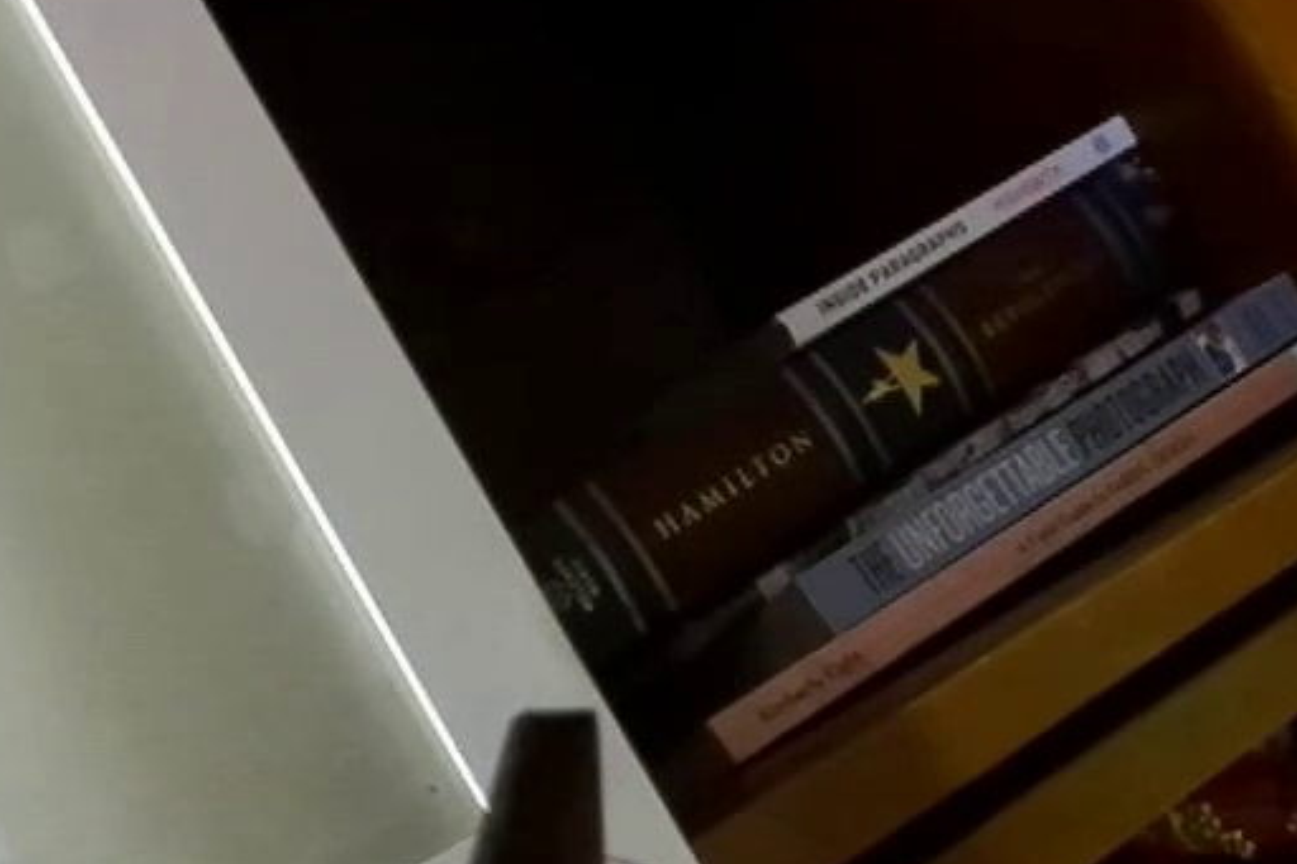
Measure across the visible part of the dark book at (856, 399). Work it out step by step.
Real size ≈ 4.3 cm
Opposite edges: (815, 340), (904, 469)
Size in pixels = sqrt((904 - 815)^2 + (469 - 340)^2) = 157 px
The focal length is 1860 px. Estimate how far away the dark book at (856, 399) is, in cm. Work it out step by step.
Depth = focal length * real size / size in pixels = 1860 * 4.3 / 157 = 50.9 cm
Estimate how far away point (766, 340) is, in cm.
50.3
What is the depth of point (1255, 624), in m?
0.346
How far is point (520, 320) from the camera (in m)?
0.730
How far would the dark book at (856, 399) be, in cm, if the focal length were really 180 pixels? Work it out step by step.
Depth = focal length * real size / size in pixels = 180 * 4.3 / 157 = 4.9 cm
